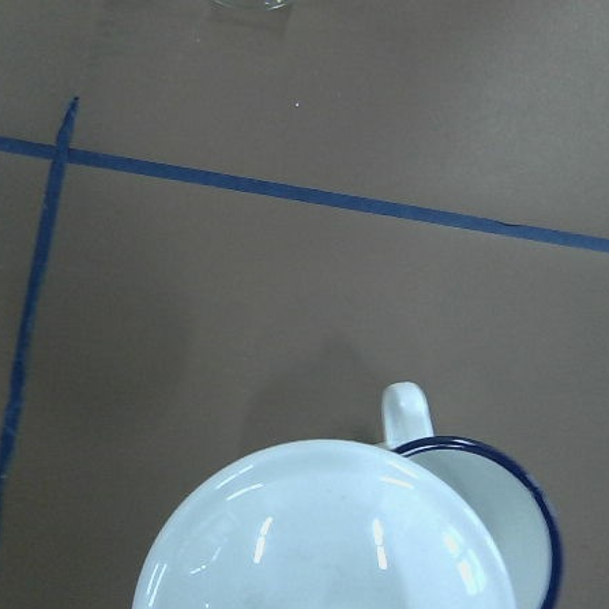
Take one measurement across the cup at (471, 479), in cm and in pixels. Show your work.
True span ~ 13.3 cm
Edges: (407, 381), (553, 604)
Span in the image = sqrt((553 - 407)**2 + (604 - 381)**2) = 267 px
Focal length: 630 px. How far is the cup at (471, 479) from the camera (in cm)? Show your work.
Distance = focal length * true span / span in the image = 630 * 13.3 / 267 = 31.4 cm
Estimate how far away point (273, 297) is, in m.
0.412
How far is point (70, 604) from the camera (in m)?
0.380
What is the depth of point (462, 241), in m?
0.426
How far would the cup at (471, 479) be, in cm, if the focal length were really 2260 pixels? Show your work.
Distance = focal length * true span / span in the image = 2260 * 13.3 / 267 = 112.6 cm
